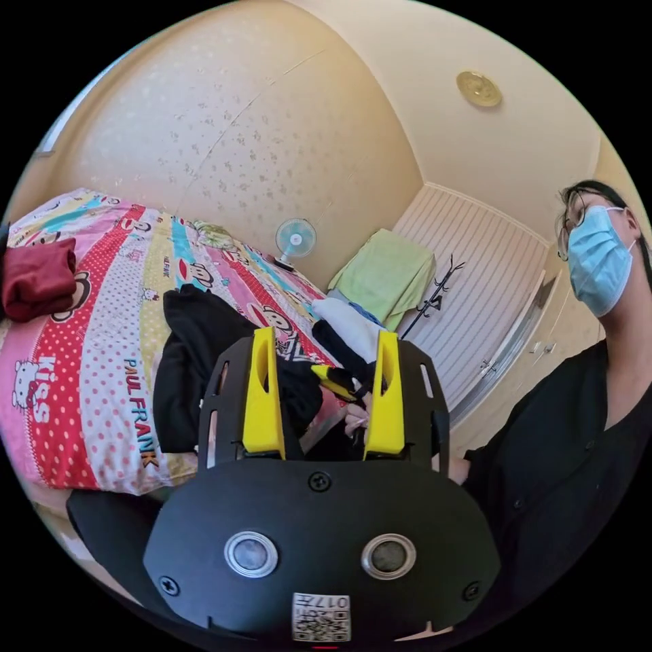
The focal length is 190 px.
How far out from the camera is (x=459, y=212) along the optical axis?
2.177m

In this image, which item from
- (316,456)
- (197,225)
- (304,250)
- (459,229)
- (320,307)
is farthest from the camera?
(459,229)

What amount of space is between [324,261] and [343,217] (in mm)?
591

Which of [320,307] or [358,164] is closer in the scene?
[320,307]

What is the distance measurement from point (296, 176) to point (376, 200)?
124.6cm

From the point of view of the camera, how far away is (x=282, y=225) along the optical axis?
1.505m

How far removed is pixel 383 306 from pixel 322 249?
39.57 inches

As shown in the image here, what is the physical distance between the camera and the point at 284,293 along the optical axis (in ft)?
3.287

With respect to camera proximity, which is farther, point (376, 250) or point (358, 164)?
point (376, 250)

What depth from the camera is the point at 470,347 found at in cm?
202.5

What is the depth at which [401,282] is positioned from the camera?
7.291ft

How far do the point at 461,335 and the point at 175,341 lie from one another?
105.40 inches

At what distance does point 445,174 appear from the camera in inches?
79.68

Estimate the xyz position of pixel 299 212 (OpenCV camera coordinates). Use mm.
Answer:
(-311, -1184, 1695)

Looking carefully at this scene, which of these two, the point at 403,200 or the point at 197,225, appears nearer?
the point at 197,225

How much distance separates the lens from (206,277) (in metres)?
0.632

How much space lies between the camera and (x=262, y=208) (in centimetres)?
144.6

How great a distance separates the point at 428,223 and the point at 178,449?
3.382 metres

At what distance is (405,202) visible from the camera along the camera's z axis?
2538mm

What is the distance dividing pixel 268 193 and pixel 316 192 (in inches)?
20.66

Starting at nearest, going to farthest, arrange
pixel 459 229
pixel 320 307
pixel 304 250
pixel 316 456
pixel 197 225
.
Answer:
pixel 316 456 → pixel 320 307 → pixel 197 225 → pixel 304 250 → pixel 459 229

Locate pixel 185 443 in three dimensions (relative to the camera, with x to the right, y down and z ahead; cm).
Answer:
(-19.1, 14.7, 18.2)

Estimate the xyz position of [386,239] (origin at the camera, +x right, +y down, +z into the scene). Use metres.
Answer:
(0.793, -1.295, 2.461)
